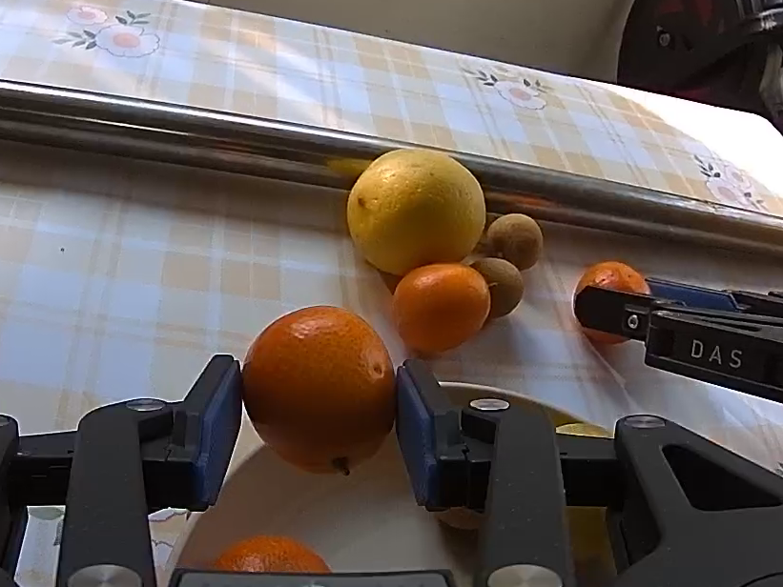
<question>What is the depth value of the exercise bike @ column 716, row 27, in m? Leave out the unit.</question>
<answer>1.133</answer>
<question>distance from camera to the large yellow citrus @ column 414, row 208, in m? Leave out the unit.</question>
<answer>0.286</answer>
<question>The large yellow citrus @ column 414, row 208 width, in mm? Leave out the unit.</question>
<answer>58</answer>
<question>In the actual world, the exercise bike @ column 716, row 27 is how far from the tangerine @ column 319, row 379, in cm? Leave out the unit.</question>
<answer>128.9</answer>
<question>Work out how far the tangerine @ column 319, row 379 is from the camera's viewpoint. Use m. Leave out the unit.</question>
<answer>0.138</answer>
